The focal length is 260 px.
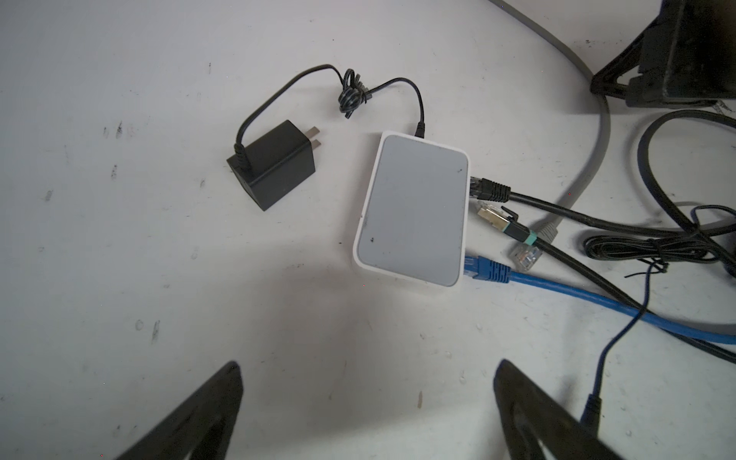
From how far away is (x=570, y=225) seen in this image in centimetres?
20.5

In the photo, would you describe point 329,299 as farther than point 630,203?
No

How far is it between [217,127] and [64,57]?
0.158 metres

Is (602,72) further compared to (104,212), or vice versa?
(602,72)

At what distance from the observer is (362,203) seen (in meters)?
0.196

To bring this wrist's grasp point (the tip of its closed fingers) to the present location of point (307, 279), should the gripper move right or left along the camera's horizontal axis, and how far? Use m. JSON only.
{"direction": "left", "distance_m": 0.038}

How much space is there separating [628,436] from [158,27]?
0.476m

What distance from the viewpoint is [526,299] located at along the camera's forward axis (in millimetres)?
178

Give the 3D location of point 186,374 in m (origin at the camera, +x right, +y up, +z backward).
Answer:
(-0.101, -0.079, -0.145)

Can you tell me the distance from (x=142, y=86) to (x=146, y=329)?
0.638 feet

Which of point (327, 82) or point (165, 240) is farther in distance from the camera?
point (327, 82)

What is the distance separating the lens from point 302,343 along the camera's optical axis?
0.156m

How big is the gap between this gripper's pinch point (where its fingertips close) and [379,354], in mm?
68

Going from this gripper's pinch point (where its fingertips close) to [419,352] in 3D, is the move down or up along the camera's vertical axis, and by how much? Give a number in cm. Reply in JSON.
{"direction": "down", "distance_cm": 2.3}

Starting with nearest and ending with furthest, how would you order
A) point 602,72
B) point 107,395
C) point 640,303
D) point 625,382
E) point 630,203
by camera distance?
1. point 107,395
2. point 625,382
3. point 640,303
4. point 630,203
5. point 602,72

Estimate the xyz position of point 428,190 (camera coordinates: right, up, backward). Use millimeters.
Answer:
(43, 22, -179)

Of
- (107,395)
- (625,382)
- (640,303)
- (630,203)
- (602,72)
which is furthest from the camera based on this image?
(602,72)

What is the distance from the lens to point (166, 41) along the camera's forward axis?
0.806ft

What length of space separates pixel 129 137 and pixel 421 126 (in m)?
0.233

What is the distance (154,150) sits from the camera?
19.9cm

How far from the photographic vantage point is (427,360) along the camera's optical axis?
15.8cm

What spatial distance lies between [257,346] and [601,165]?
0.311 m

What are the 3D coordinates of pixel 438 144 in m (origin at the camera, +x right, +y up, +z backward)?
(0.055, 0.057, -0.196)

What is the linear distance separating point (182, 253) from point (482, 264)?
0.197 metres

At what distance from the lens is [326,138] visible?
0.712 feet

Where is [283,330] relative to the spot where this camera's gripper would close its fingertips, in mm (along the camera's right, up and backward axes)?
(-49, -10, -63)

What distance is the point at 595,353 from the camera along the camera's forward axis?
0.169 meters
